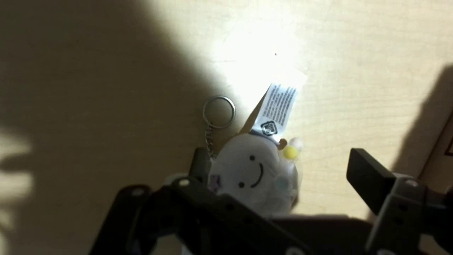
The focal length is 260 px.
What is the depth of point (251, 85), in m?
0.23
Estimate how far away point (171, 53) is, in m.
0.21
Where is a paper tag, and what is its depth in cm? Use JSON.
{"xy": [269, 126], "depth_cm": 20.9}
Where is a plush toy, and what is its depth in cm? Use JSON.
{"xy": [253, 174], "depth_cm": 17.4}
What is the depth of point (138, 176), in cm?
21.8
